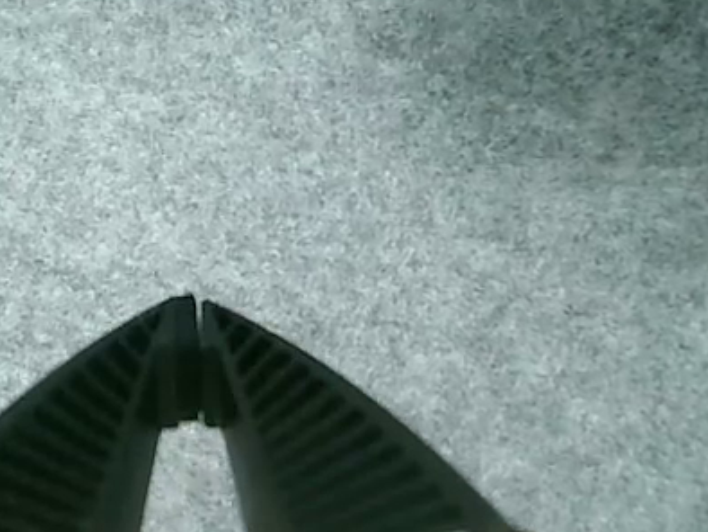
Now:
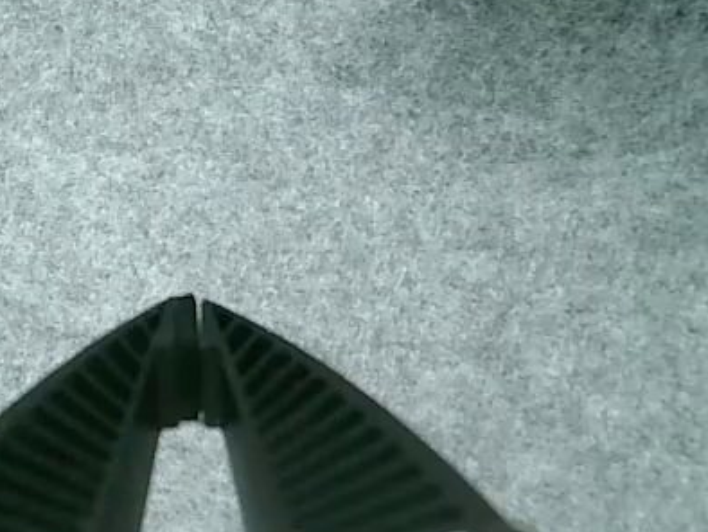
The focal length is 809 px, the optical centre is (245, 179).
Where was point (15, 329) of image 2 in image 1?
[2, 257]
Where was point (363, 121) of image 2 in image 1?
[396, 94]
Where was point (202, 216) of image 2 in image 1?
[215, 168]
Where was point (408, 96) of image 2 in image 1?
[445, 75]
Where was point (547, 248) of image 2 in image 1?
[556, 248]
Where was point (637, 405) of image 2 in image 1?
[617, 413]
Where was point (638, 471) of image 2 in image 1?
[607, 477]
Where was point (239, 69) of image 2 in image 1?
[279, 22]
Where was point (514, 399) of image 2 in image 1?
[499, 393]
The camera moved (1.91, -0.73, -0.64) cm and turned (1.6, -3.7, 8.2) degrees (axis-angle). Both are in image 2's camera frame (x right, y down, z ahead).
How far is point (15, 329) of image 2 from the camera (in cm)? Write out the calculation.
Match in image 1: (2, 257)
Lens distortion: small
Without the rotation = (2, 257) rotated by (-1.6, 3.7, -8.2) degrees = (72, 308)
Shift in x = 72 - 15 = 57 px
Pixels from centre = 72 - 245 = -173 px
Depth = (focal length * move right - pixels from centre * move ahead) / shift = (809 * 1.91 - (-173) * (-0.64)) / 57 = (1545.19 - 110.72) / 57 = 1434.47 / 57 = 25.2 cm
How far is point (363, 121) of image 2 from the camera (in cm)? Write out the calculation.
Match in image 1: (396, 94)
Lens distortion: small
Without the rotation = (396, 94) rotated by (-1.6, 3.7, -8.2) degrees = (438, 91)
Shift in x = 438 - 363 = 75 px
Pixels from centre = 438 - 245 = 193 px
Depth = (focal length * move right - pixels from centre * move ahead) / shift = (809 * 1.91 - 193 * (-0.64)) / 75 = (1545.19 - (-123.52)) / 75 = 1668.71 / 75 = 22.2 cm
